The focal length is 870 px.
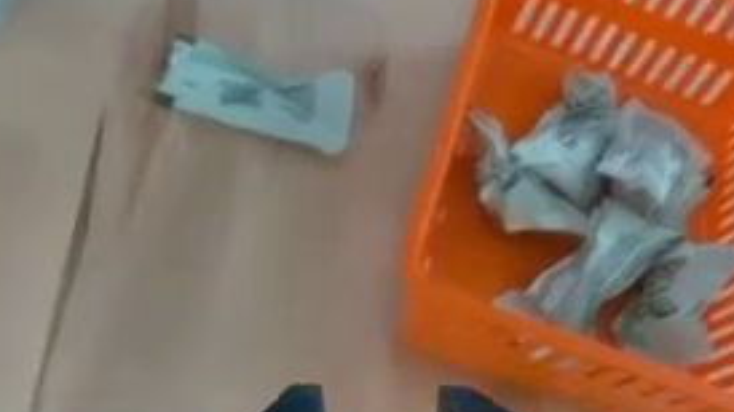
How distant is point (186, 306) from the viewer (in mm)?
239

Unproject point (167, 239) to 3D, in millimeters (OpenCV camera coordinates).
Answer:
(-57, 10, 248)

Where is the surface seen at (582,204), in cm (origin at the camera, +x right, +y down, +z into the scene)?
(6.6, 0.0, 27.6)

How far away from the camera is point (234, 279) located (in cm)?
24.6

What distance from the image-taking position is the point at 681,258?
0.26 metres

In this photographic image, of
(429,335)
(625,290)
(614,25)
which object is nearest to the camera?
(429,335)

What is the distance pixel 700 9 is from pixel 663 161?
0.187ft

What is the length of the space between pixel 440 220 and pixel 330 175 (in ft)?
0.12

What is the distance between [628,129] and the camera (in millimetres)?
288

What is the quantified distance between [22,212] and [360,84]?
115mm

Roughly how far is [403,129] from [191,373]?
10.7 cm

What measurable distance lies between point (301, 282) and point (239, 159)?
0.04 m

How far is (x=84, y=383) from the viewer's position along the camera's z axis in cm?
22.1

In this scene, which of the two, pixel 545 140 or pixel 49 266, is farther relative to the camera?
pixel 545 140

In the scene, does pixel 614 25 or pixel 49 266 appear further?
pixel 614 25

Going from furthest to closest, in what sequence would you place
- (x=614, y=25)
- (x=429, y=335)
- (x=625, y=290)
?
(x=614, y=25) → (x=625, y=290) → (x=429, y=335)

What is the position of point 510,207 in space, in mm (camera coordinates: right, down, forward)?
(41, 1, 258)

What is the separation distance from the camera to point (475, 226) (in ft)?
0.89

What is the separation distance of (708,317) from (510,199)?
0.07 m

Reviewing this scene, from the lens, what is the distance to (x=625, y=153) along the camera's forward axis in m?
0.27

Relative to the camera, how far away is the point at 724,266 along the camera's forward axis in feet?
0.82

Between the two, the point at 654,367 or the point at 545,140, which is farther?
the point at 545,140

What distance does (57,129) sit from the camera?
0.847 feet
